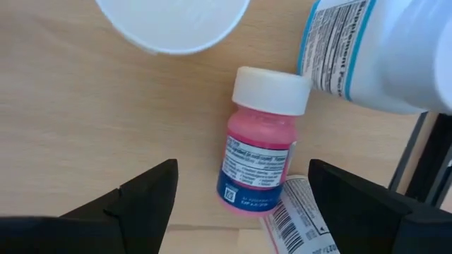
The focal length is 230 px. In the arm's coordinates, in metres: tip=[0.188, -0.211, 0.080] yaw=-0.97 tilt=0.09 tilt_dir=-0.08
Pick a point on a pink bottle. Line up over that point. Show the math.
Pink bottle: pixel (260, 156)
Spot straight below the gripper: (244, 160)
Gap right in the picture: about 0.008 m
Gap up in the picture: about 0.003 m
Picture right, in the arm's axes = (cos(yaw), sin(yaw)) = (cos(-0.97), sin(-0.97)) = (0.565, -0.825)
Picture up, in the arm's axes = (-sin(yaw), cos(yaw)) = (0.825, 0.565)
Move = gap right * picture right + gap up * picture up = 0.008 * (0.565, -0.825) + 0.003 * (0.825, 0.565) = (0.007, -0.005) m
Goal = tip + move = (0.188, -0.211) + (0.007, -0.005) = (0.195, -0.216) m
Length of the move = sqrt(0.007^2 + (-0.005)^2) = 0.009 m
Lined up before the move (within 0.02 m)? 0.009 < 0.02, so yes
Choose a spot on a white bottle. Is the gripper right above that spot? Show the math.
White bottle: pixel (373, 49)
Spot straight below the gripper: (244, 160)
Gap right in the picture: about 0.043 m
Gap up in the picture: about 0.053 m
Picture right, in the arm's axes = (cos(yaw), sin(yaw)) = (cos(-0.97), sin(-0.97)) = (0.565, -0.825)
Picture up, in the arm's axes = (-sin(yaw), cos(yaw)) = (0.825, 0.565)
Move = gap right * picture right + gap up * picture up = 0.043 * (0.565, -0.825) + 0.053 * (0.825, 0.565) = (0.068, -0.006) m
Goal = tip + move = (0.188, -0.211) + (0.068, -0.006) = (0.256, -0.217) m
Length of the move = sqrt(0.068^2 + (-0.006)^2) = 0.068 m
Lined up (within 0.02 m)? 0.068 >= 0.02, so no
